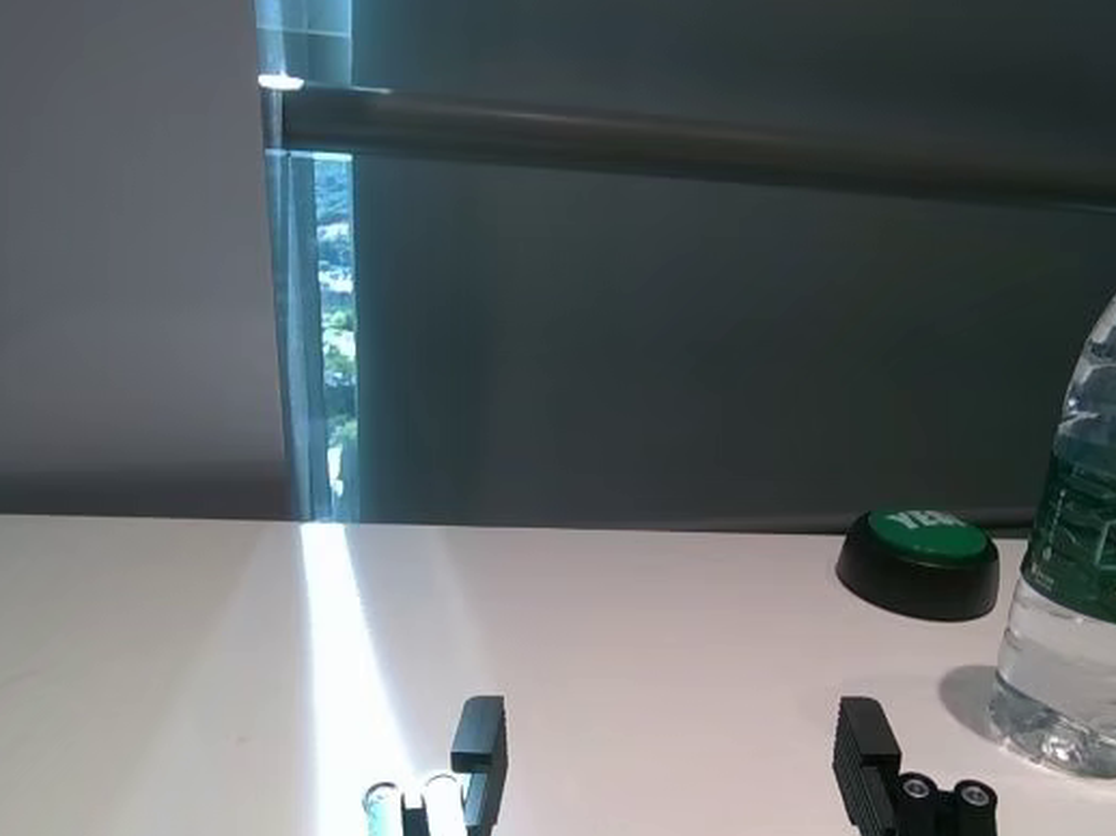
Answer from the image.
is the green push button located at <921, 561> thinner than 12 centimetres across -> Yes
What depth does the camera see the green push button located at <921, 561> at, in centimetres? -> 44.1
